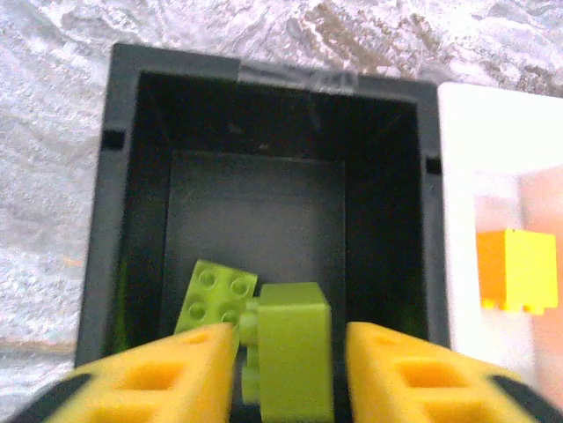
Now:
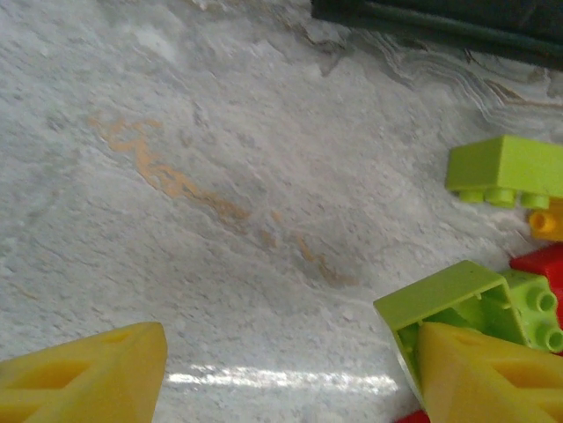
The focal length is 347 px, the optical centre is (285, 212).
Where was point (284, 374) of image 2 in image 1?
out of view
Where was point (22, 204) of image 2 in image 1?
out of view
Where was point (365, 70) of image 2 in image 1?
out of view
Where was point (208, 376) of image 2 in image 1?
out of view
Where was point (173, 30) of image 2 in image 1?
out of view
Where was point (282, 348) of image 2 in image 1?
out of view
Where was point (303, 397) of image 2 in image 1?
out of view
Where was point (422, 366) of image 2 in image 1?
on the gripper
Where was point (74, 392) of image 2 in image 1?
on the gripper
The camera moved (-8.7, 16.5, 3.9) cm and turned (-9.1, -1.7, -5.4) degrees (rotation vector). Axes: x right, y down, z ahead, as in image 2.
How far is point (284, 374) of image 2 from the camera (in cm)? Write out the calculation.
Same point in image 1: out of view, so can't triangulate
Depth ≈ 14.4 cm
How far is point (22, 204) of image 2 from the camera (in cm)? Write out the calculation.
Same point in image 1: out of view, so can't triangulate
Depth ≈ 12.7 cm
